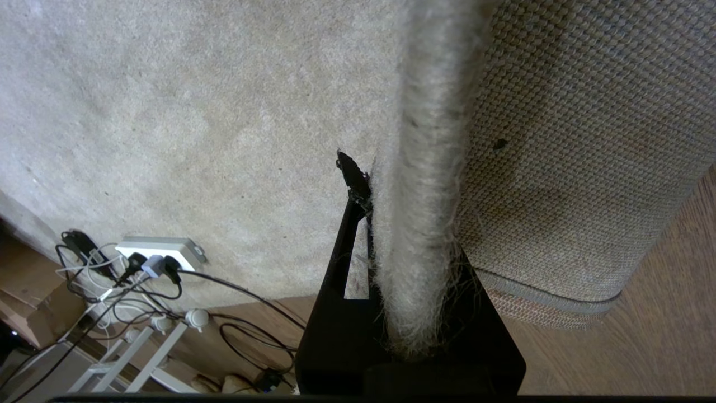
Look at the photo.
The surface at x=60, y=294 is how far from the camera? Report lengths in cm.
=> 115.3 centimeters
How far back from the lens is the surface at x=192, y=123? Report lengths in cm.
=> 47.5 centimeters
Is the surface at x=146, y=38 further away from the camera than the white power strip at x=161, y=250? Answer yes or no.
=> no
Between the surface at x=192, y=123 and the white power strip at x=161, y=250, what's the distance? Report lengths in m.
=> 0.335 meters
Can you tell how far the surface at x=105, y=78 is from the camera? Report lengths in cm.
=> 48.0 centimeters
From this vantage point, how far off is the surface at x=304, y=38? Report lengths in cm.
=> 33.8 centimeters
